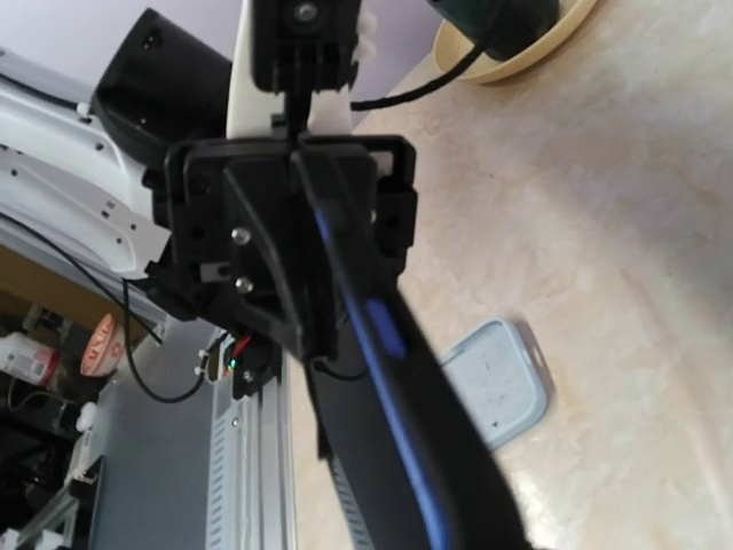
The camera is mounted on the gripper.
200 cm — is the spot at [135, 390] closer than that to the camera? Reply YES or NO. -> YES.
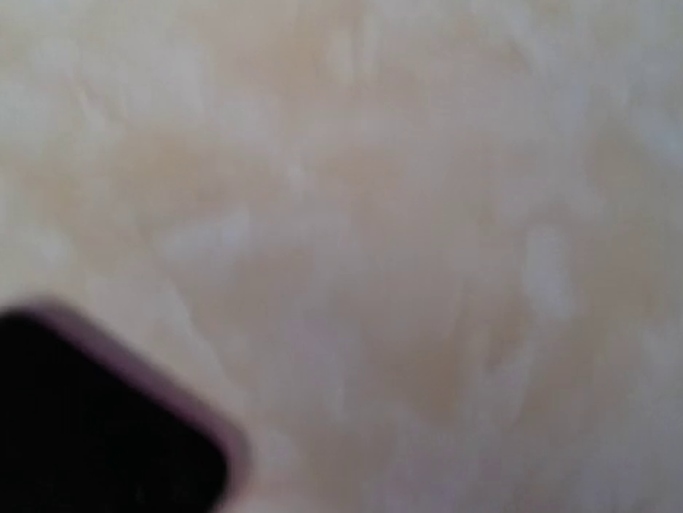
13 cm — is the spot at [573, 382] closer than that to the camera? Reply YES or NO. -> NO.
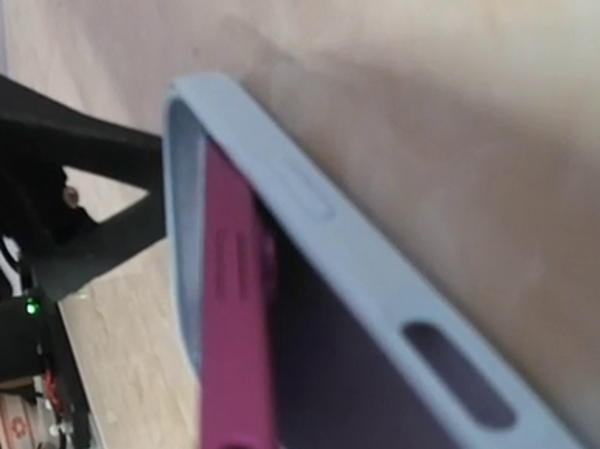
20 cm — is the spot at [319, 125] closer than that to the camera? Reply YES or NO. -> YES.
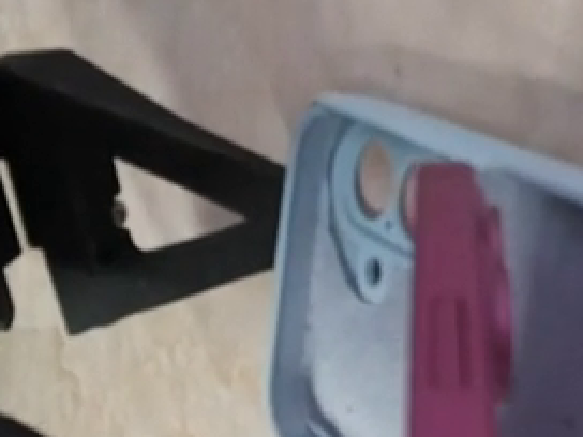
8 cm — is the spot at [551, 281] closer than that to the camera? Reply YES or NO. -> NO.
